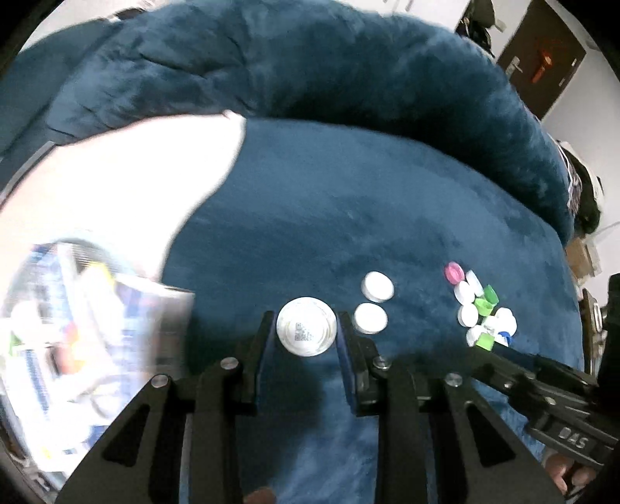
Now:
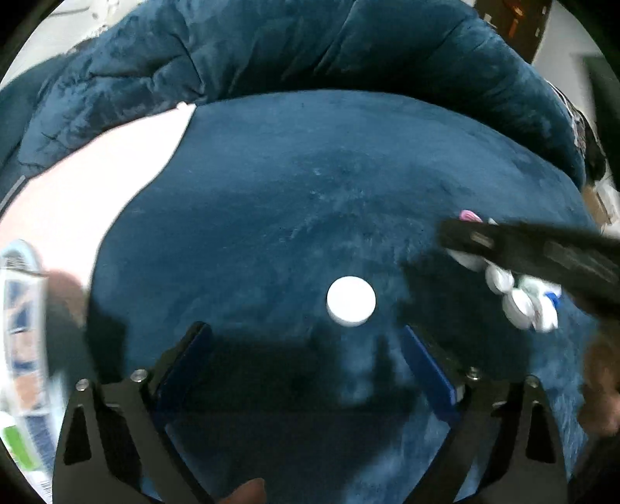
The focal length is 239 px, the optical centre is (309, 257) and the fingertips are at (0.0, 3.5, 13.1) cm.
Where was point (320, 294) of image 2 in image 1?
[350, 312]
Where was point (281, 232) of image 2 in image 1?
[323, 263]
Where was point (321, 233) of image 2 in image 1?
[352, 269]
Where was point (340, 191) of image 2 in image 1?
[367, 236]
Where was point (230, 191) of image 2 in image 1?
[281, 218]
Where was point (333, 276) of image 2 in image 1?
[359, 301]
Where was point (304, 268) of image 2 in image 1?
[339, 293]
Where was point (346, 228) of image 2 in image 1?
[370, 268]
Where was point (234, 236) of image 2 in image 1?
[286, 259]
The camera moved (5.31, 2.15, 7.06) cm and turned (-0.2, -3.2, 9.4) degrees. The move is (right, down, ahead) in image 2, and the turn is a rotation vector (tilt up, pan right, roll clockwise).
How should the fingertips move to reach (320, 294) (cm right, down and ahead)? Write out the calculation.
Same point in image 1: (350, 312)
Lens distortion: small
Corrected for the turn = (350, 312) rotated by (0.2, 3.2, -9.4) degrees = (372, 303)
Shift in x = 372 − 320 = 52 px
Pixels from centre = 372 − 309 = 63 px
Depth = (focal length × move right − pixels from centre × move ahead) ÷ shift = (239 × 5.31 − 63 × 7.06) ÷ 52 = (1269.09 − 444.78) ÷ 52 = 824.31 ÷ 52 = 15.9 cm
Right of the camera = (x − centre x) × depth ÷ focal length = (320 − 309) × 15.9 ÷ 239 = 0.7 cm
Down from the camera = (y − centre y) × depth ÷ focal length = (294 − 257) × 15.9 ÷ 239 = 2.5 cm
Offset = (right, down, depth) − fingertips = (0.7, 2.5, 15.9) − (0.0, 3.5, 13.1) = (0.7, -1.0, 2.8) cm
Is that point where the fingertips would close? no
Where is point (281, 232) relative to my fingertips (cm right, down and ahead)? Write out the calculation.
Same point in image 1: (323, 263)
Lens distortion: small
Corrected for the turn = (323, 263) rotated by (0.2, 3.2, -9.4) degrees = (337, 259)
Shift in x = 337 − 281 = 56 px
Pixels from centre = 337 − 309 = 28 px
Depth = (focal length × move right − pixels from centre × move ahead) ÷ shift = (239 × 5.31 − 28 × 7.06) ÷ 56 = (1269.09 − 197.68) ÷ 56 = 1071.41 ÷ 56 = 19.1 cm
Right of the camera = (x − centre x) × depth ÷ focal length = (281 − 309) × 19.1 ÷ 239 = -2.2 cm
Down from the camera = (y − centre y) × depth ÷ focal length = (232 − 257) × 19.1 ÷ 239 = -2.0 cm
Offset = (right, down, depth) − fingertips = (-2.2, -2.0, 19.1) − (0.0, 3.5, 13.1) = (-2.2, -5.5, 6.0) cm
Is that point where the fingertips would close? no
